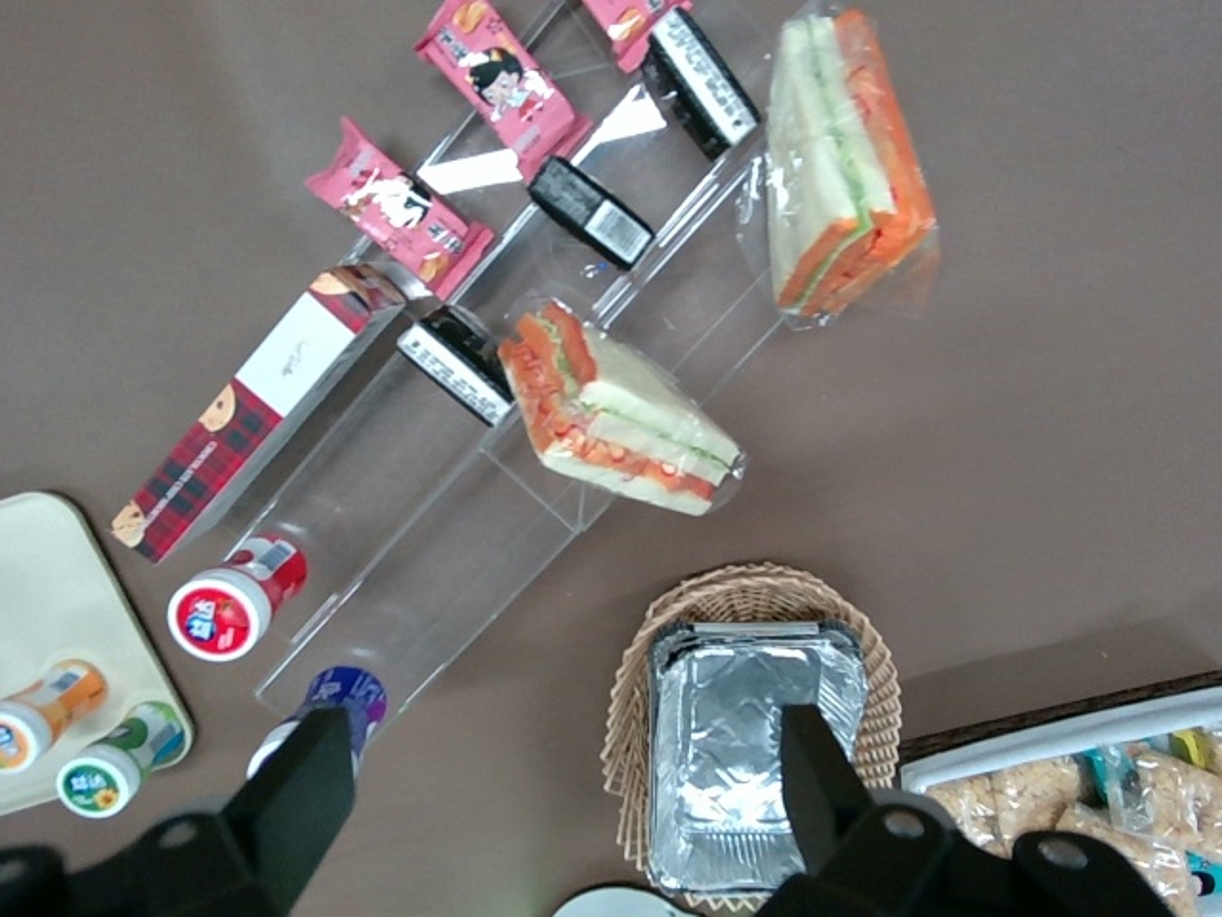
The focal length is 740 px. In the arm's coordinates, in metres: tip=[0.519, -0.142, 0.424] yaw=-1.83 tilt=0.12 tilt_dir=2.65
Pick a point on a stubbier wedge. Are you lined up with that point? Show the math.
Stubbier wedge: pixel (611, 409)
Spot straight below the gripper: (612, 467)
Error right in the image ≈ 0.001 m
Error up in the image ≈ 0.030 m
Image right, in the arm's axes = (cos(yaw), sin(yaw)) = (cos(-1.83), sin(-1.83)) = (-0.256, -0.967)
Image up, in the arm's axes = (-sin(yaw), cos(yaw)) = (0.967, -0.256)
Move = error right * image right + error up * image up = 0.001 * (-0.256, -0.967) + 0.030 * (0.967, -0.256) = (0.029, -0.009) m
Target = tip + move = (0.519, -0.142) + (0.029, -0.009) = (0.548, -0.151) m
Length of the move = sqrt(0.029^2 + (-0.009)^2) = 0.030 m
Lined up (within 0.02 m)? 0.030 >= 0.02, so no
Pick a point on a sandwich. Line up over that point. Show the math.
Sandwich: pixel (841, 161)
Spot straight below the gripper: (612, 467)
Error right in the image ≈ 0.103 m
Error up in the image ≈ 0.136 m
Image right, in the arm's axes = (cos(yaw), sin(yaw)) = (cos(-1.83), sin(-1.83)) = (-0.256, -0.967)
Image up, in the arm's axes = (-sin(yaw), cos(yaw)) = (0.967, -0.256)
Move = error right * image right + error up * image up = 0.103 * (-0.256, -0.967) + 0.136 * (0.967, -0.256) = (0.105, -0.134) m
Target = tip + move = (0.519, -0.142) + (0.105, -0.134) = (0.624, -0.276) m
Length of the move = sqrt(0.105^2 + (-0.134)^2) = 0.170 m
Lined up to begin with (within 0.02 m)? 0.170 >= 0.02, so no
